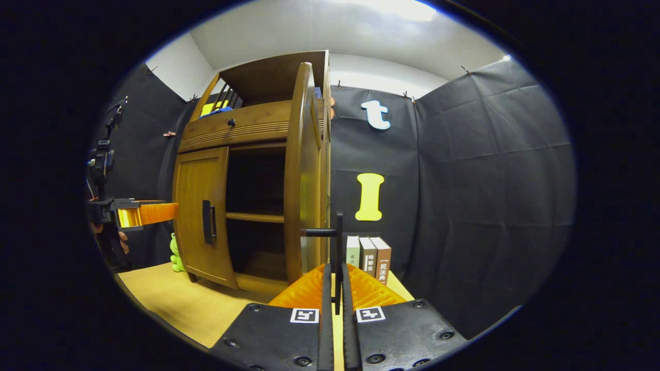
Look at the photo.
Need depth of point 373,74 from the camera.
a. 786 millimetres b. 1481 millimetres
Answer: b
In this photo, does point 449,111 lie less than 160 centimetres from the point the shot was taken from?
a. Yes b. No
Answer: a
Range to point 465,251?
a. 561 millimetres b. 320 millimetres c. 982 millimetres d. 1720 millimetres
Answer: a
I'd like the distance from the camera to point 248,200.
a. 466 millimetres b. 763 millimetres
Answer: b
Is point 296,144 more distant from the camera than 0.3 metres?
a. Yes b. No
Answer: b
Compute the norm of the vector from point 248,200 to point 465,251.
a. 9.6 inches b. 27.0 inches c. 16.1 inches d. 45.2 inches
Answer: d
